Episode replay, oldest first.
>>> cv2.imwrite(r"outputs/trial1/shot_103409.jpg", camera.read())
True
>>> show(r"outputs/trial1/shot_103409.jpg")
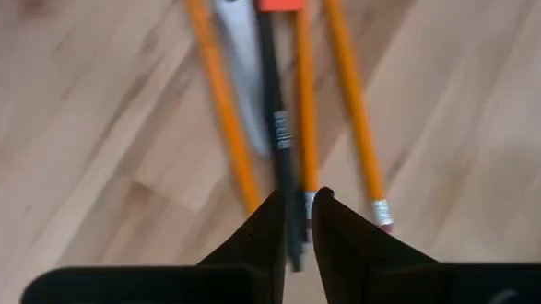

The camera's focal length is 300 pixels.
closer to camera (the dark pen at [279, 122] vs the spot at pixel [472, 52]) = The dark pen at [279, 122].
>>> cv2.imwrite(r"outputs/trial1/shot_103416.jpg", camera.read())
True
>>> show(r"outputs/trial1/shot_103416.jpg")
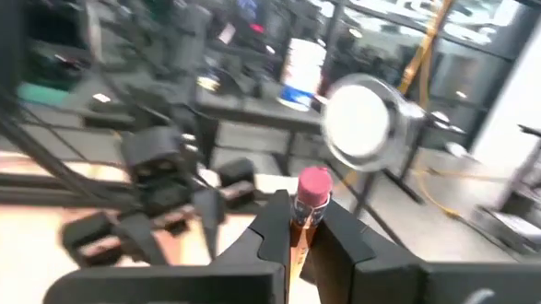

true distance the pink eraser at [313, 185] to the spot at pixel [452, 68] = 444.4cm.
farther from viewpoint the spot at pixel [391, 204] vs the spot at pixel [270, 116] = The spot at pixel [391, 204].
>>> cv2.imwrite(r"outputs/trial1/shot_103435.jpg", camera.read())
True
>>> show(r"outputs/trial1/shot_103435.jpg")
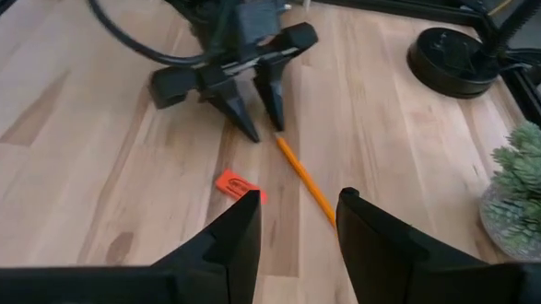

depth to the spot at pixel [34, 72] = 34.4cm.
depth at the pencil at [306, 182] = 30.1cm.
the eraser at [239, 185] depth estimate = 28.6cm.
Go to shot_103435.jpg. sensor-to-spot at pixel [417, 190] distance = 31.4cm.
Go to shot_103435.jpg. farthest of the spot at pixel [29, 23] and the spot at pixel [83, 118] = The spot at pixel [29, 23].
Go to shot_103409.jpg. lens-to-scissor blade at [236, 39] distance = 14.2cm.
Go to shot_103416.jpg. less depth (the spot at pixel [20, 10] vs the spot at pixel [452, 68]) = The spot at pixel [20, 10].
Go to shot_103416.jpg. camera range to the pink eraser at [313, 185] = 7.4cm.
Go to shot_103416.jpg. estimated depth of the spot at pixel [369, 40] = 349.0cm.
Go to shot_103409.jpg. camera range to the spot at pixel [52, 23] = 12.6cm.
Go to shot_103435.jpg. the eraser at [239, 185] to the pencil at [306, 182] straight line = 6.8cm.
